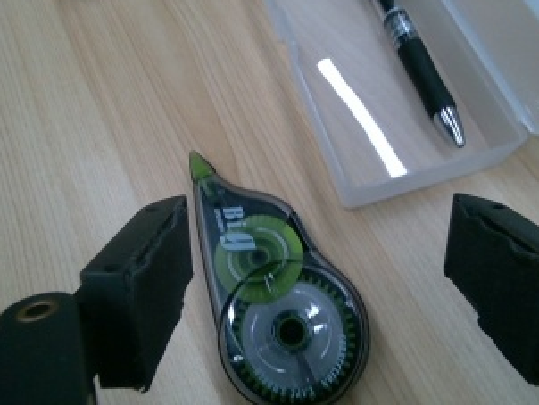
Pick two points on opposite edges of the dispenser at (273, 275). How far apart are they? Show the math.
True size: about 4.4 cm
Opposite edges: (207, 287), (330, 265)
Size in the image = sqrt((330 - 207)^2 + (287 - 265)^2) = 125 px
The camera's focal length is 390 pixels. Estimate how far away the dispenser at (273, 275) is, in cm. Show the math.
Depth = focal length * true size / size in the image = 390 * 4.4 / 125 = 13.7 cm
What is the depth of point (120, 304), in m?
0.066
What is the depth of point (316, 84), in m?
0.179
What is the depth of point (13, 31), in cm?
20.4
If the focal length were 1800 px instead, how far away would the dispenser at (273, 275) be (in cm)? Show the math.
Depth = focal length * true size / size in the image = 1800 * 4.4 / 125 = 63.4 cm
